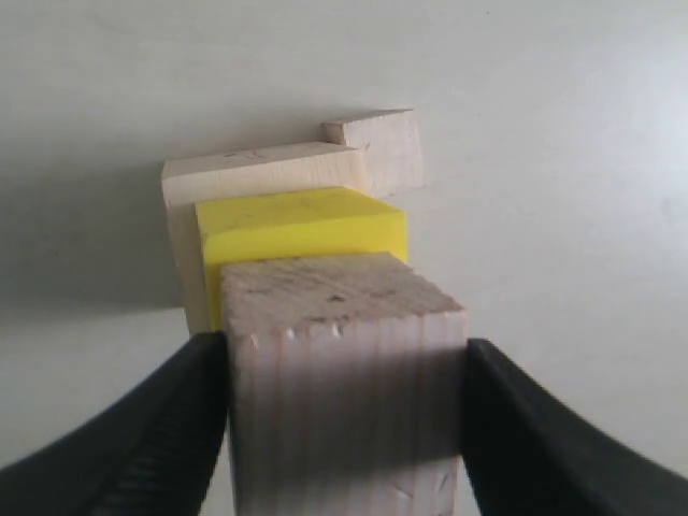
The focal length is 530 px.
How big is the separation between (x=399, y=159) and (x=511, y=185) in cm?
10.2

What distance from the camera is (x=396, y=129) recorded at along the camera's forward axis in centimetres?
25.9

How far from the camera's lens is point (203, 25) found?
258mm

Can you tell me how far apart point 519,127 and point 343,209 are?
0.20 m

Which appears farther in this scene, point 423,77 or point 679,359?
point 679,359

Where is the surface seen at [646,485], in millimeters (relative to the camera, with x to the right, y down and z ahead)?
(38, 31, 66)

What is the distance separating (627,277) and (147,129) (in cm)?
32.3

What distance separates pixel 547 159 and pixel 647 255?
0.365 ft

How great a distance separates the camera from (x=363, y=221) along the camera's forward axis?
15.6 cm

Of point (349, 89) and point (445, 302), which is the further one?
point (349, 89)

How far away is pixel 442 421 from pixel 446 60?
236 millimetres

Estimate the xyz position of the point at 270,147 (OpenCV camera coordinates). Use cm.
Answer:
(-3.8, -4.5, 27.8)

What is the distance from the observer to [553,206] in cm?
34.1

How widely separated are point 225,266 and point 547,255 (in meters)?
0.26

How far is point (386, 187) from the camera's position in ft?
0.85

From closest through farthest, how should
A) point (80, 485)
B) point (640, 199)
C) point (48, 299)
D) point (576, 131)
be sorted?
point (80, 485)
point (48, 299)
point (576, 131)
point (640, 199)

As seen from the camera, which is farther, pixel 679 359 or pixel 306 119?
pixel 679 359

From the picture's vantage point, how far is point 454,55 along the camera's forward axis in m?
0.30

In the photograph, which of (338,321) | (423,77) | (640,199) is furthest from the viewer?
(640,199)

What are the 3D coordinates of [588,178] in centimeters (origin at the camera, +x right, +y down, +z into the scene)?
(15.9, -3.5, 34.4)

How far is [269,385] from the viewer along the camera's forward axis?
98 millimetres

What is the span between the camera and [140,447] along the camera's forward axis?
0.07 m

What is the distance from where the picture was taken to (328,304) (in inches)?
4.33
